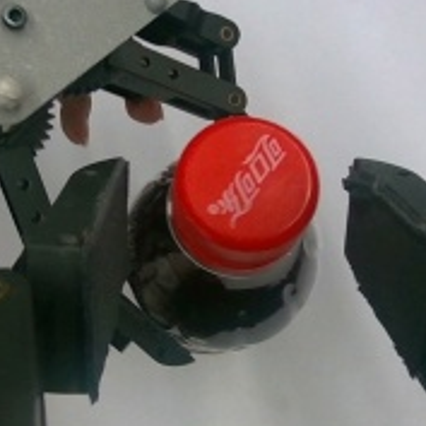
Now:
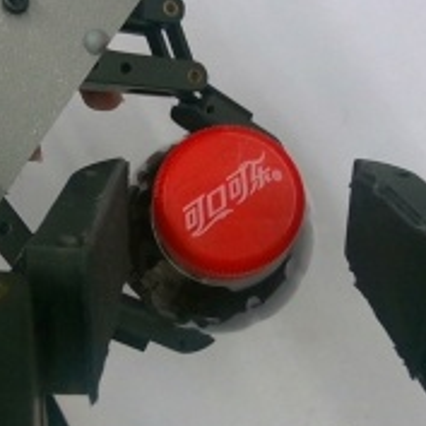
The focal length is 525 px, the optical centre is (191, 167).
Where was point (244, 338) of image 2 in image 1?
[214, 374]
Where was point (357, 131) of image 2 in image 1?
hidden
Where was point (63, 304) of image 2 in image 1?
on the gripper
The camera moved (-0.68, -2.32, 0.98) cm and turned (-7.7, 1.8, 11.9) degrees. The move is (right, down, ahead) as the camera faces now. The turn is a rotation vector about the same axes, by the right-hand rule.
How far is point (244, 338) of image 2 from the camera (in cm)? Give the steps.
Match in image 1: (214, 374)
Lens distortion: small
With the camera's turn undone = (214, 374) rotated by (7.7, -1.8, -11.9) degrees = (230, 289)
Shift in y = 289 - 338 = -49 px
Pixels from centre = 289 - 167 = 122 px
Depth = (focal length × move down - pixels from centre × move ahead) / shift = (525 × (-2.32) - 122 × 0.98) / (-49) = (-1218 - 119.56) / (-49) = -1337.56 / (-49) = 27.3 cm
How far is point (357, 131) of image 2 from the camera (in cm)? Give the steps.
Match in image 1: hidden, so can't triangulate
Depth ≈ 30.0 cm
